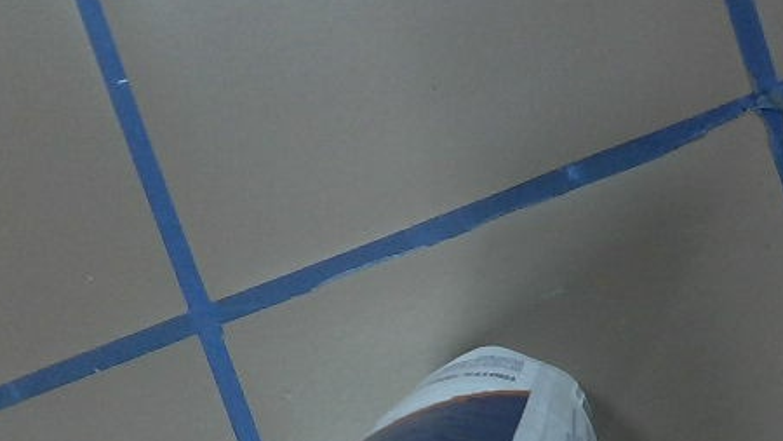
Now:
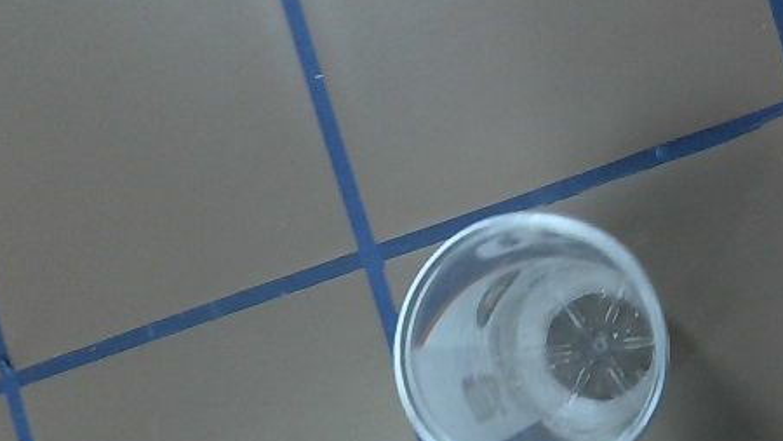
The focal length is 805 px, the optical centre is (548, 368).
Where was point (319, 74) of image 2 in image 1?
[123, 79]
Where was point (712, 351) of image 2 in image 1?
[651, 433]
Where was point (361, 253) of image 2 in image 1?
[192, 315]
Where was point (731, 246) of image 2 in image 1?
[672, 296]
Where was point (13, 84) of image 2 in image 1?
out of view
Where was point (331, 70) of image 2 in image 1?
[138, 74]
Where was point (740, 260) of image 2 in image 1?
[684, 314]
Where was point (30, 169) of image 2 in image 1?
out of view
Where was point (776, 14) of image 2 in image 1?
out of view
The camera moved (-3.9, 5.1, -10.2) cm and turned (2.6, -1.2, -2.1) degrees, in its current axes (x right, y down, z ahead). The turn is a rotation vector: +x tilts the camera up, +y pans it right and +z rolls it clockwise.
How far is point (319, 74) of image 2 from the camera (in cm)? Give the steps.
Match in image 1: (123, 79)
Lens distortion: small
With the camera's turn undone = (123, 79) rotated by (-2.6, 1.2, 2.1) degrees = (161, 108)
Shift in x = 161 - 319 = -158 px
Pixels from centre = 161 - 548 = -387 px
Depth = (focal length · move right - pixels from centre · move ahead) / shift = (805 · (-3.9) - (-387) · (-10.2)) / (-158) = (-3139.5 - 3947.4) / (-158) = -7086.9 / (-158) = 44.9 cm
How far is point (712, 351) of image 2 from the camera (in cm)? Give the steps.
Match in image 1: (651, 433)
Lens distortion: small
With the camera's turn undone = (651, 433) rotated by (-2.6, 1.2, 2.1) degrees = (666, 474)
Shift in y = 474 - 351 = 123 px
Pixels from centre = 474 - 368 = 106 px
Depth = (focal length · move down - pixels from centre · move ahead) / shift = (805 · 5.1 - 106 · (-10.2)) / 123 = (4105.5 - (-1081.2)) / 123 = 5186.7 / 123 = 42.2 cm
